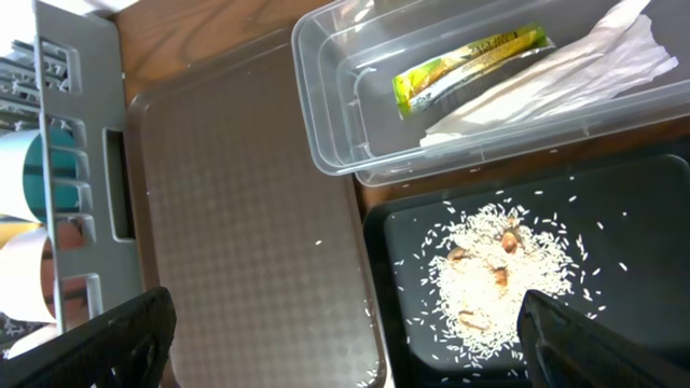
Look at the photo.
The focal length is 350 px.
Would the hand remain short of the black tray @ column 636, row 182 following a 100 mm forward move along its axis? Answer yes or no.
Yes.

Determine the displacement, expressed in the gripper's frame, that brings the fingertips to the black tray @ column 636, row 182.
Right 234 mm, down 37 mm, forward 185 mm.

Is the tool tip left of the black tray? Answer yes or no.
Yes.

